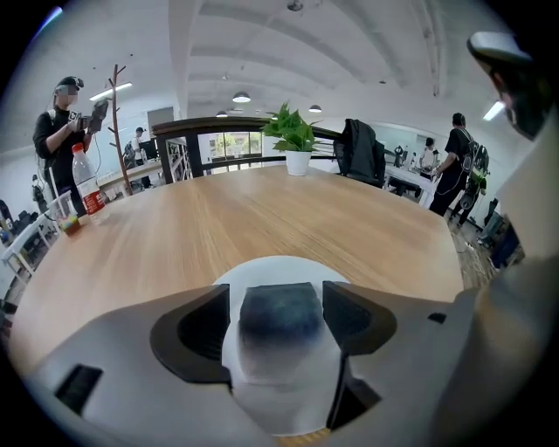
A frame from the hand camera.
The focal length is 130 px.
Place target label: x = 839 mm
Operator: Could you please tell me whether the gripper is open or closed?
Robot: The gripper's jaws appear to be closed around a dark, block-like object.
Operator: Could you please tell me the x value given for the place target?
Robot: 839 mm
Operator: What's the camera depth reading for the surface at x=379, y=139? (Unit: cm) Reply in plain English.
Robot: Roughly 438.1 centimetres.
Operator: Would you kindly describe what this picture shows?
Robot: A fisheye wrist-camera view shows a gripper over a white round item on a wooden table, with a potted plant, a bottle and several people in a bright, white-walled room beyond.
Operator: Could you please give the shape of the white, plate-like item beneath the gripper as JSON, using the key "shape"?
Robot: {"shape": "round"}
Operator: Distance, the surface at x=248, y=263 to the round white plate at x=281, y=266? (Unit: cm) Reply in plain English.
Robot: Close to 3.6 centimetres.
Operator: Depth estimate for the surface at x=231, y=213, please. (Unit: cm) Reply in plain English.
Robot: Maybe 25.1 centimetres.
